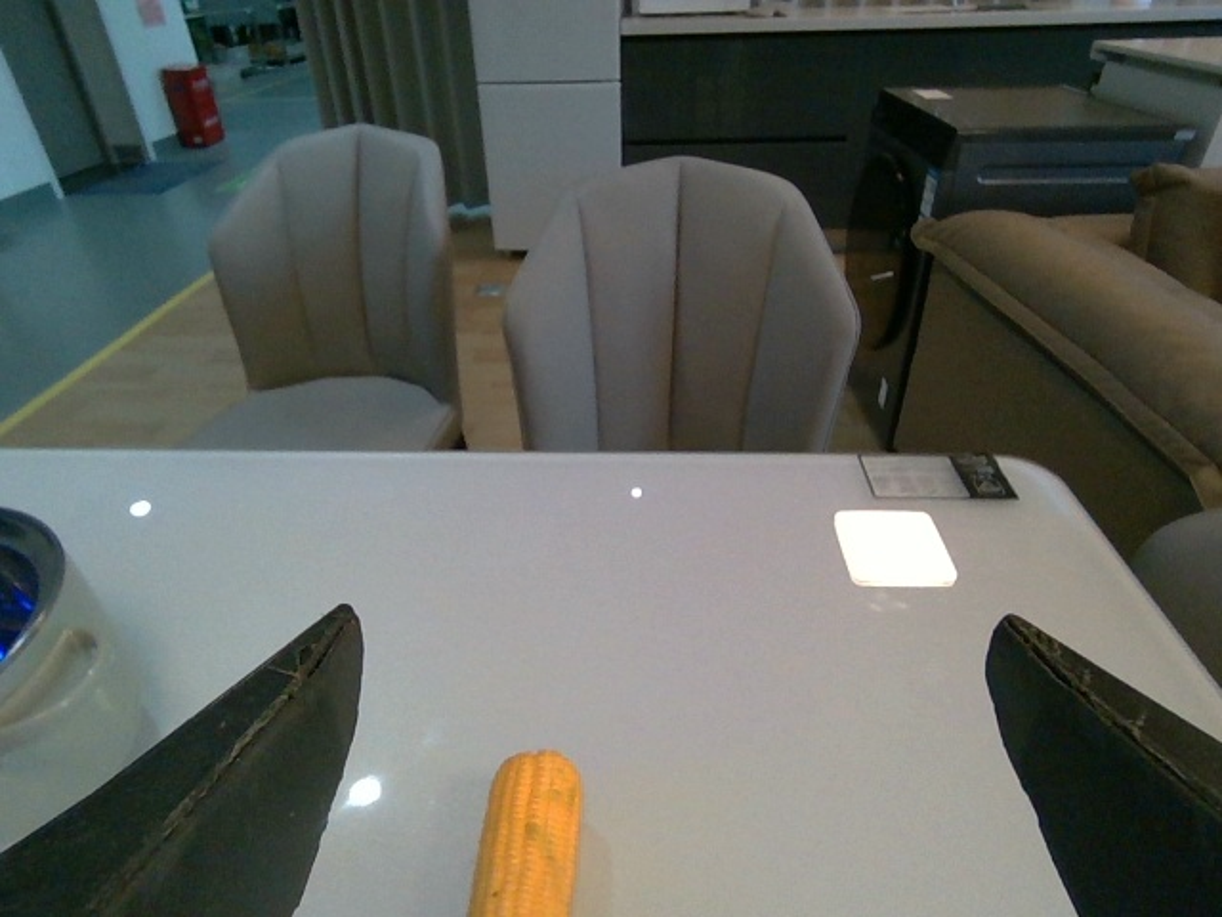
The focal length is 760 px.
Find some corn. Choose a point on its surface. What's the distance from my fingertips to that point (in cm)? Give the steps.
Where the fingertips would meet: at (671, 638), depth ≈ 10.0 cm
Corn: at (529, 835), depth ≈ 37.1 cm
Forward = object depth - fingertip depth = 37.1 - 10.0 = 27.1 cm
Right of the fingertips ≈ -4.8 cm
Down from the fingertips ≈ 15.8 cm
Straight-line distance = √(forward² + right² + down²) = √(27.1² + (-4.8)² + 15.8²) = 31.7 cm
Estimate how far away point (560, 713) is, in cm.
50.7
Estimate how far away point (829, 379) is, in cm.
93.8
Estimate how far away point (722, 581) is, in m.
0.630
